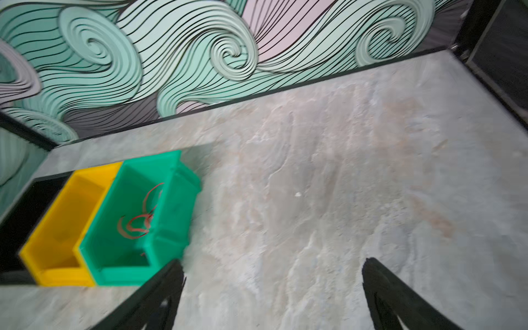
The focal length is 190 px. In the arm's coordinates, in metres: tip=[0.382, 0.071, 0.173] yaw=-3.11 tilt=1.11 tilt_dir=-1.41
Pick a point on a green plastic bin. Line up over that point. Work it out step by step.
Green plastic bin: at (110, 257)
Where the gripper would land: (304, 289)
Offset right in the image ≈ -0.286 m
Offset up in the image ≈ 0.042 m
Image right, in the arm's axes = (cos(yaw), sin(yaw)) = (cos(-3.11), sin(-3.11)) = (-1.000, -0.032)
Image up, in the arm's axes = (-sin(yaw), cos(yaw)) = (0.032, -1.000)
Move = offset right * image right + offset up * image up = -0.286 * (-1.000, -0.032) + 0.042 * (0.032, -1.000) = (0.287, -0.033) m
New position = tip + move = (0.382, 0.071) + (0.287, -0.033) = (0.669, 0.038) m
Length of the move = sqrt(0.287^2 + (-0.033)^2) = 0.289 m
Lined up already (within 0.02 m)? 0.289 >= 0.02, so no
